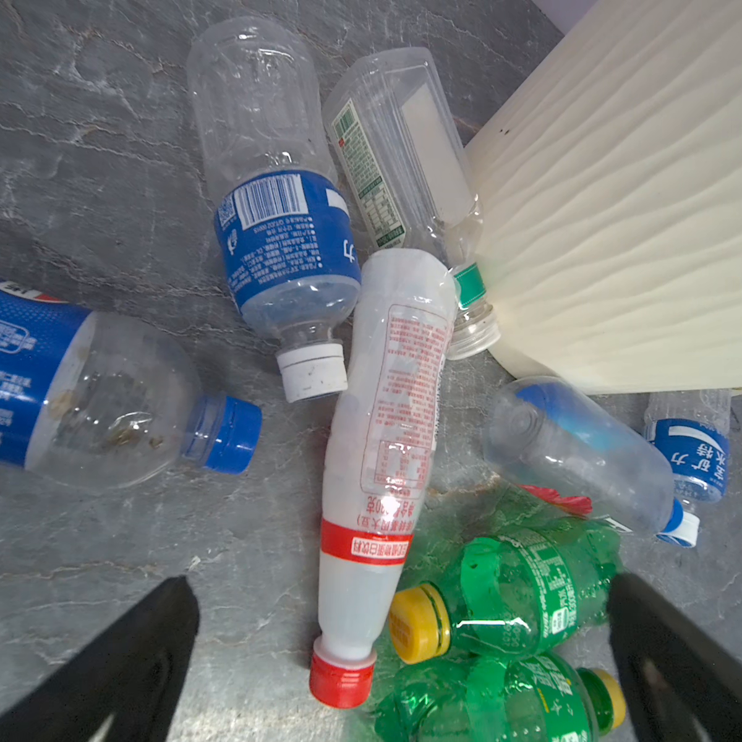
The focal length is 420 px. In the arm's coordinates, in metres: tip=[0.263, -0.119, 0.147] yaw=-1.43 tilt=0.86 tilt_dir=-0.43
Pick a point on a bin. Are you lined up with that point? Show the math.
Bin: at (692, 192)
Going straight down, the gripper lands at: (242, 533)
Gap right in the picture ≈ 0.125 m
Gap up in the picture ≈ 0.129 m
Picture right, in the arm's axes = (cos(yaw), sin(yaw)) = (cos(-1.43), sin(-1.43)) = (0.140, -0.990)
Picture up, in the arm's axes = (-sin(yaw), cos(yaw)) = (0.990, 0.140)
Move = gap right × picture right + gap up × picture up = 0.125 × (0.140, -0.990) + 0.129 × (0.990, 0.140) = (0.145, -0.106) m
New position = tip + move = (0.263, -0.119) + (0.145, -0.106) = (0.408, -0.225) m
Distance to move = √(0.145² + (-0.106)²) = 0.180 m
Lined up (within 0.02 m)? 0.180 ≥ 0.02, so no
